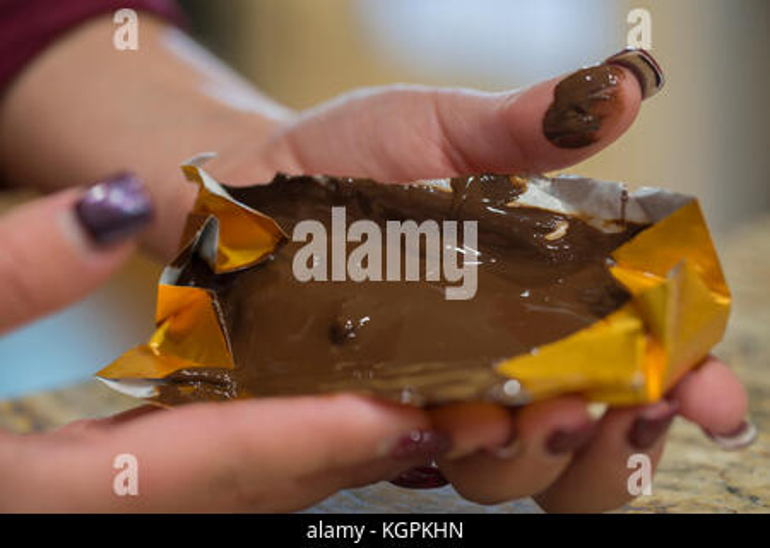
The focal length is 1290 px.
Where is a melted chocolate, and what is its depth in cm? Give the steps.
Location: (404, 315)
Edge pixels: (171, 377), (640, 226)
Span in pixels = sqrt((640 - 171)^2 + (377 - 226)^2) = 493 px
Actual span ≈ 9.2 cm
Distance from the camera = focal length * actual span / span in pixels = 1290 * 9.2 / 493 = 24.1 cm
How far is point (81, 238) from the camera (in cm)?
21.4
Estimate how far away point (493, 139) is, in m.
0.271
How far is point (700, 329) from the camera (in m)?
0.218
